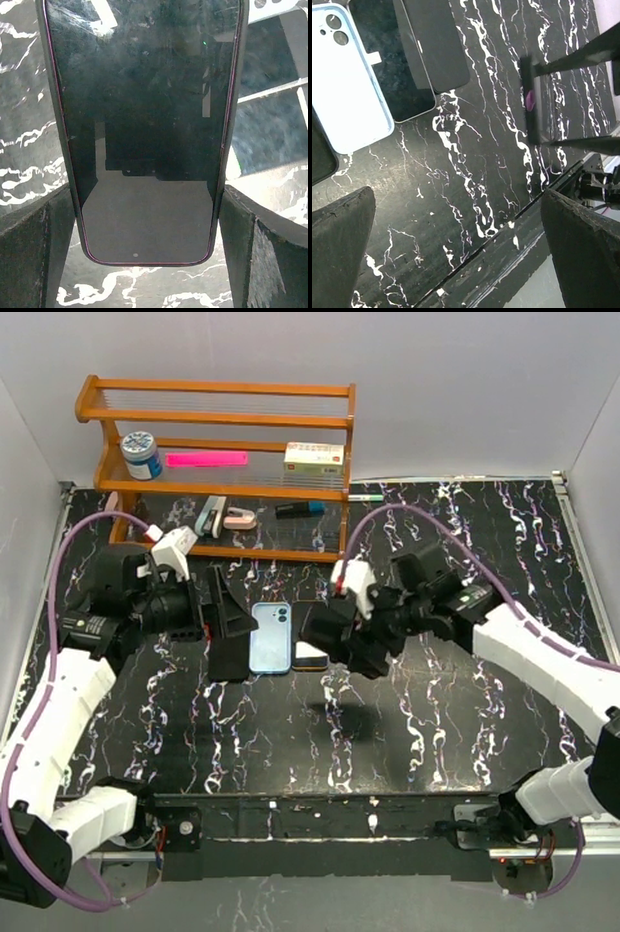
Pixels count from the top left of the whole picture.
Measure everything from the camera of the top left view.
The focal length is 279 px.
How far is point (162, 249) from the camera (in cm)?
14.7
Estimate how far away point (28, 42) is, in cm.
28.4
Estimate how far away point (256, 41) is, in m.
0.27
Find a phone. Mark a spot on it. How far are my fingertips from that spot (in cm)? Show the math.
Where the fingertips would meet: at (147, 189), depth ≈ 14.9 cm
Phone: at (143, 96), depth ≈ 10.8 cm
Forward = object depth − fingertip depth = 10.8 − 14.9 = -4.1 cm
Right of the fingertips ≈ 0.1 cm
Down from the fingertips ≈ -4.1 cm
Total distance = √(forward² + right² + down²) = √((-4.1)² + 0.1² + (-4.1)²) = 5.8 cm
